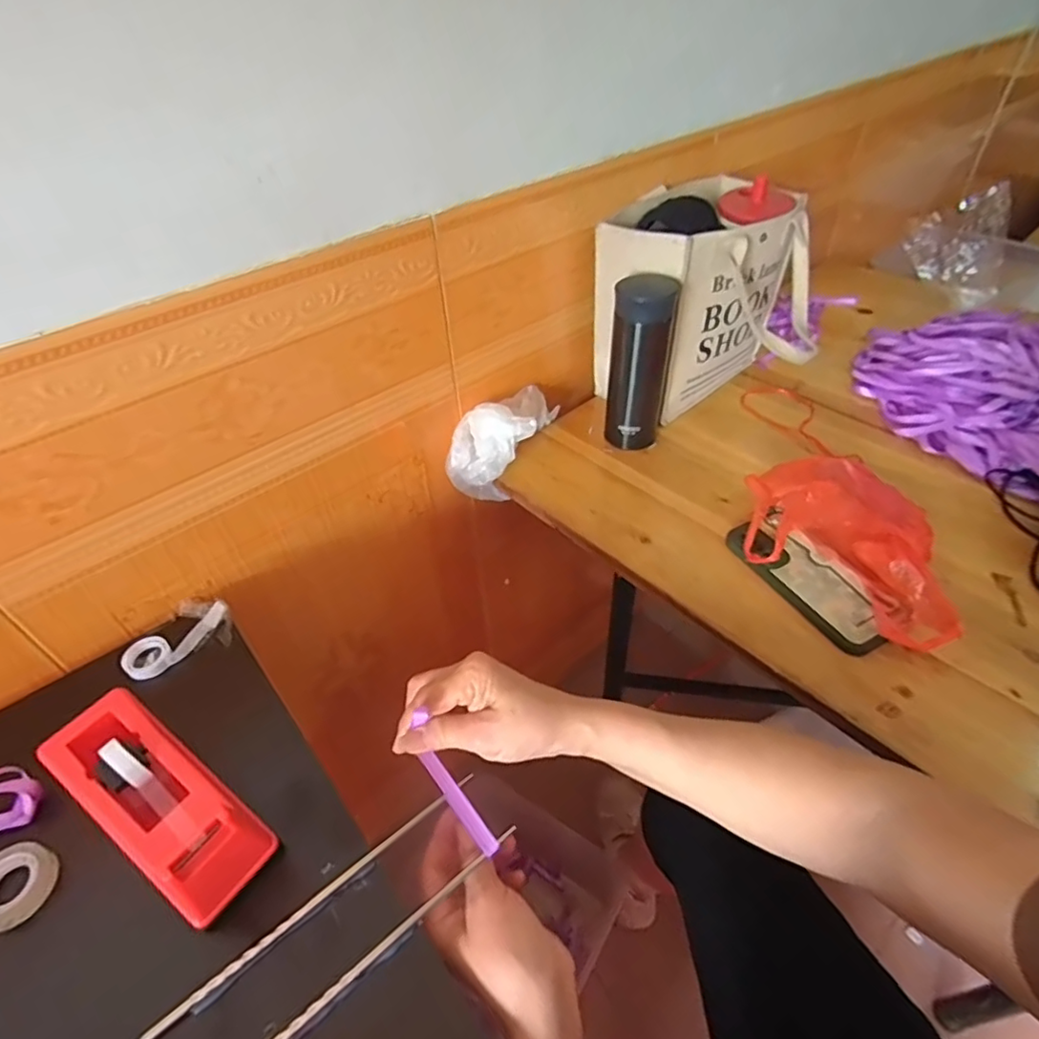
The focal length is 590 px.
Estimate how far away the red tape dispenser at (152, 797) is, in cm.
38.8
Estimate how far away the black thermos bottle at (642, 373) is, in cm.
67.5
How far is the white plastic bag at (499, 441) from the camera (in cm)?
72.6
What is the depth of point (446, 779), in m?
0.396
